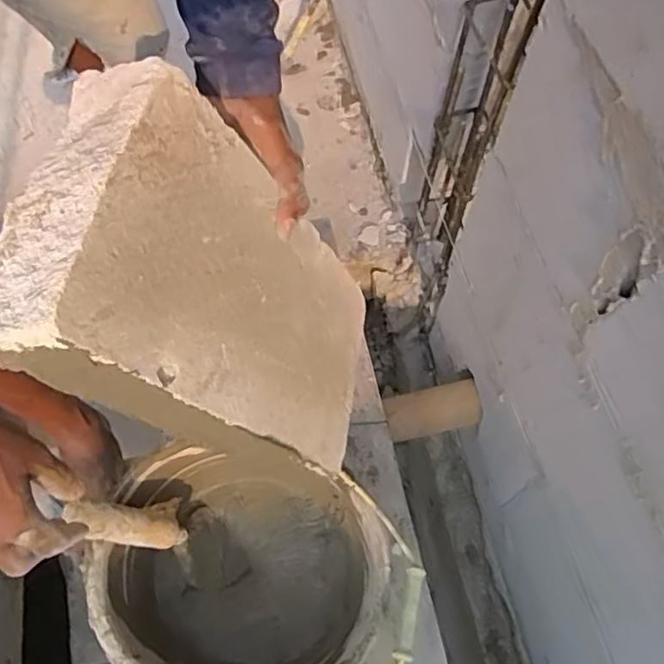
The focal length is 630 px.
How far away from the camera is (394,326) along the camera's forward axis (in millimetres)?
1166

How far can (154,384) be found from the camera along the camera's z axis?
1.218 ft

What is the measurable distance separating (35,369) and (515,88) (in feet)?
1.73

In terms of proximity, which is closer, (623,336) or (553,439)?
(623,336)

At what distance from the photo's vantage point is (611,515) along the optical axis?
1.965ft

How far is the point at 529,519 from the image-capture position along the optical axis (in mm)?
798

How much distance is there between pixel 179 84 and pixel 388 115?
2.562 ft

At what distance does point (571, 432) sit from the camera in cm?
64.3

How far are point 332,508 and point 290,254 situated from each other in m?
0.31

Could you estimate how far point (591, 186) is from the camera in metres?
0.53

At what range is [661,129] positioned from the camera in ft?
1.43

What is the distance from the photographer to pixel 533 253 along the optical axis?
65.8 centimetres

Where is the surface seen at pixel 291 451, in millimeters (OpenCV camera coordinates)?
(-33, 96, 509)

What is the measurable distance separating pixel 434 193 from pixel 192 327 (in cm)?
63.4

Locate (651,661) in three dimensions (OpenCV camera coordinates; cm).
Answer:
(28.7, 29.6, 57.7)

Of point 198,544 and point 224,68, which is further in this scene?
point 198,544

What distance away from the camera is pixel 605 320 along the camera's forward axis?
0.55 meters

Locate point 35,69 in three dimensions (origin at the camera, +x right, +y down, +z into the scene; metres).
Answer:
(-0.625, -0.552, 1.301)

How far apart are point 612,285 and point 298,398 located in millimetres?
279

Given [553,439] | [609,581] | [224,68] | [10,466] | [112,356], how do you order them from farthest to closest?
[553,439] > [609,581] > [224,68] > [10,466] > [112,356]

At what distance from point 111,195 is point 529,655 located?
0.86 meters

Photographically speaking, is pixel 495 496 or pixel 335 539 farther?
pixel 495 496

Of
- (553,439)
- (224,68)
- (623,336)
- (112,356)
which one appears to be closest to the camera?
(112,356)
